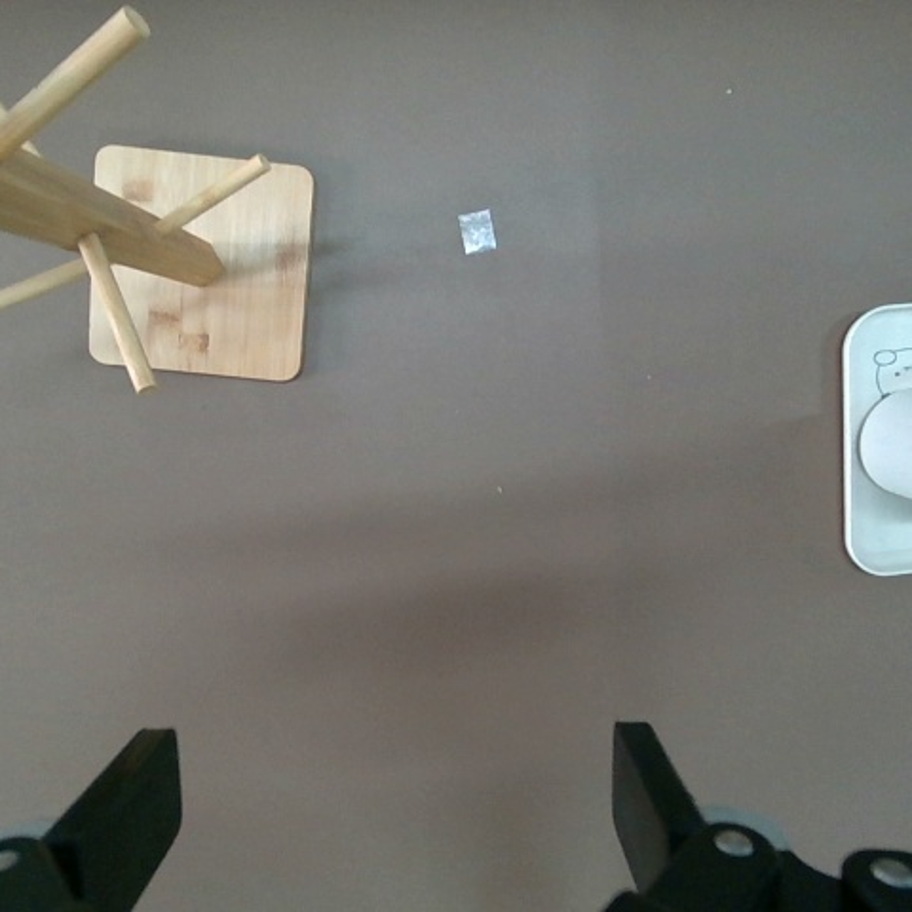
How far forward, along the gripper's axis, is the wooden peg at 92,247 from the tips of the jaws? It's 18.5 cm.
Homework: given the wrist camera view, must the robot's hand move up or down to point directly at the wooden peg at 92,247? In the picture, up.
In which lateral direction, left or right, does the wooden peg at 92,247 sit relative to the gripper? left
